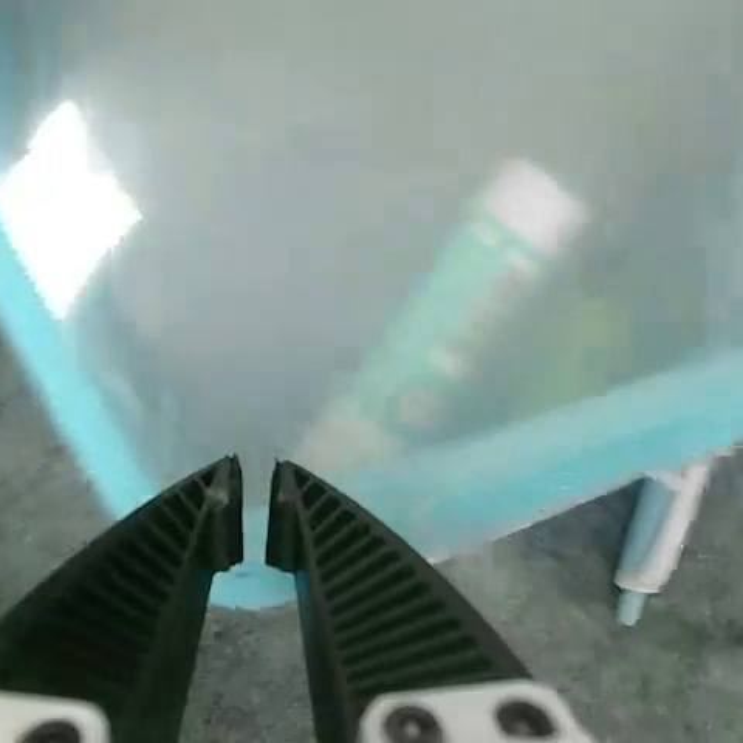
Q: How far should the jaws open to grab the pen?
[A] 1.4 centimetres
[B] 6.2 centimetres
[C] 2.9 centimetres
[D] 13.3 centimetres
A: A
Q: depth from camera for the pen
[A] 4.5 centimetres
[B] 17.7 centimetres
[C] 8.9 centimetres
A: B
